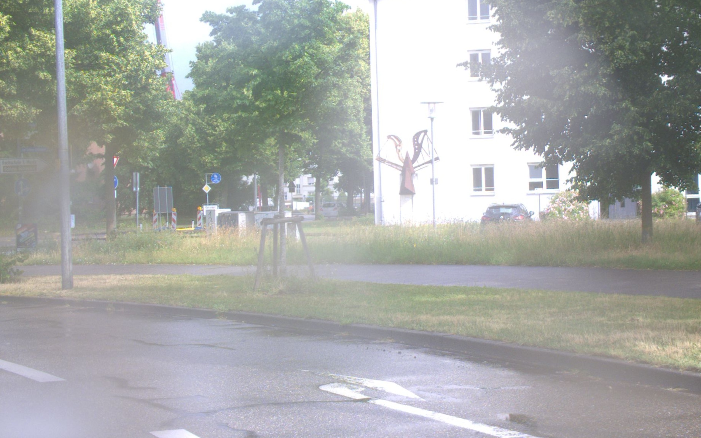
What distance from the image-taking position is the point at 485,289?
20526 mm

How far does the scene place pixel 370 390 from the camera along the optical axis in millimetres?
10769

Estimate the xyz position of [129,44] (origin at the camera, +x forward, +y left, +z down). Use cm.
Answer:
(2718, 462, -362)

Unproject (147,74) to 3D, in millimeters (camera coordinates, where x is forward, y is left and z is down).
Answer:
(27059, 4207, -2986)

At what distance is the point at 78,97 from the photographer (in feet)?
85.9

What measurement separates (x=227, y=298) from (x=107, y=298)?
246 centimetres

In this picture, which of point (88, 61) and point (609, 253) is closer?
point (609, 253)

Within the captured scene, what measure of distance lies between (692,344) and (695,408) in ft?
8.65

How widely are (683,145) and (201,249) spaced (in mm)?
13727

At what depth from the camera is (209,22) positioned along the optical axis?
2154 centimetres

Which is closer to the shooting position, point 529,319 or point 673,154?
point 529,319

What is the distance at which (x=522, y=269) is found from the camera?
24.5 metres

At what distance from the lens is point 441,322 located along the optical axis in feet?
50.2

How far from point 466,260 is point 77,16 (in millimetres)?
9324

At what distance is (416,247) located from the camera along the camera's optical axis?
28861mm

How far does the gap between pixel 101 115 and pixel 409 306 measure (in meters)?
10.2

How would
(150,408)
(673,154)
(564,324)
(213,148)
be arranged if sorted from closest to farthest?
(150,408) < (564,324) < (673,154) < (213,148)

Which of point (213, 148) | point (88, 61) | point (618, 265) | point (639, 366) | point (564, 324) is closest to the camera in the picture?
point (639, 366)

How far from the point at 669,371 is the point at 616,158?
49.1ft

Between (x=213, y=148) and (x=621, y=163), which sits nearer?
(x=621, y=163)

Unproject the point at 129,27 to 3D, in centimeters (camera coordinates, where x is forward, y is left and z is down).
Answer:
(2712, 461, -397)

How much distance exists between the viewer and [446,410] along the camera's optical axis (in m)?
9.58

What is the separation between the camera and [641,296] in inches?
709
